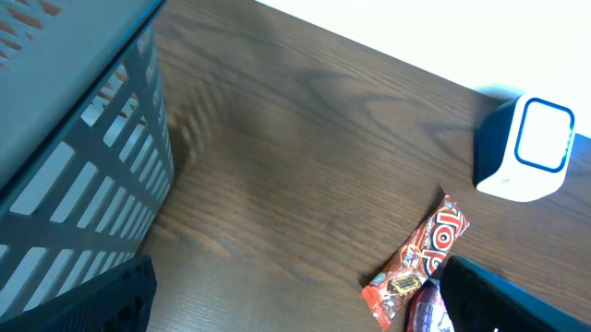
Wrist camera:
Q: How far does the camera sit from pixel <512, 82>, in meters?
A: ~0.439 meters
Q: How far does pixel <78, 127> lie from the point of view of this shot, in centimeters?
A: ~12.1 centimeters
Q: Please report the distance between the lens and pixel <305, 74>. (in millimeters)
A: ~414 millimeters
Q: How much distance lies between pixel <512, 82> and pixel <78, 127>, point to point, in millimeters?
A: ~529 millimeters
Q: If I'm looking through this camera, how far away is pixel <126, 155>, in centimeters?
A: ~19.7 centimeters
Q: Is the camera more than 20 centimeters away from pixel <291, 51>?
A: yes
